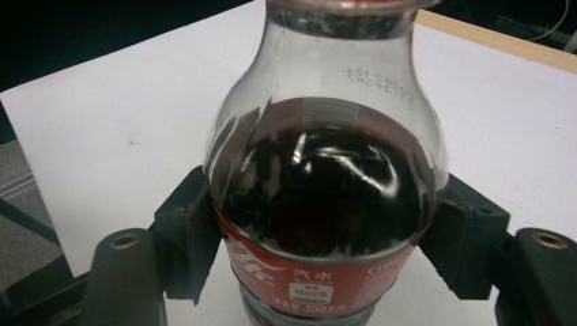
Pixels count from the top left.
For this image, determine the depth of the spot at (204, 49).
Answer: approx. 413 millimeters
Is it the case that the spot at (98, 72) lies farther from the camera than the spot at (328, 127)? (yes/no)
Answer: yes
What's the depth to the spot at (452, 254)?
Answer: approx. 77 millimeters
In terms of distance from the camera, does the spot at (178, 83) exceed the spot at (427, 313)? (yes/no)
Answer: yes
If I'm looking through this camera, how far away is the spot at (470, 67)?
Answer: approx. 349 millimeters
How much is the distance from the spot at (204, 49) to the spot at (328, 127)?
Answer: approx. 401 millimeters
